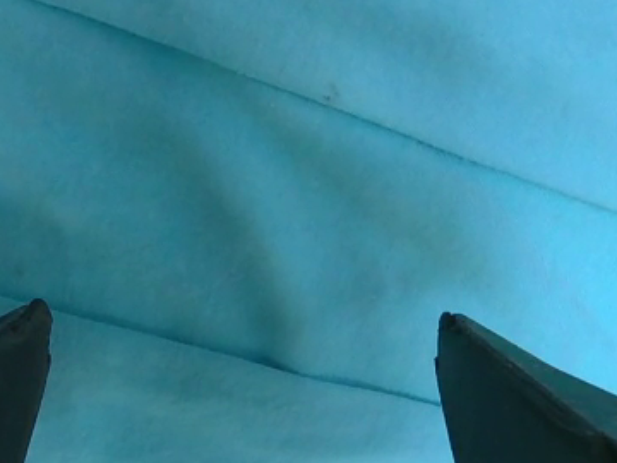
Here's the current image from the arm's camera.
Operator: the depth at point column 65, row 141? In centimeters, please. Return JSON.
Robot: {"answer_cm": 14.8}
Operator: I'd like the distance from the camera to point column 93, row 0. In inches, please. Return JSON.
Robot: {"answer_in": 5.6}
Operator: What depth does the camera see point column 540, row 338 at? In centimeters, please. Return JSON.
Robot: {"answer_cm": 22.2}
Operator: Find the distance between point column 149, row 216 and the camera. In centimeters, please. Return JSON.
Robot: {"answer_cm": 16.1}
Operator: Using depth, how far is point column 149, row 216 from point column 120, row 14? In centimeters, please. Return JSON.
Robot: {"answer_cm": 4.7}
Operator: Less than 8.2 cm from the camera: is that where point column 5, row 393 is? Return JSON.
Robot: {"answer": false}
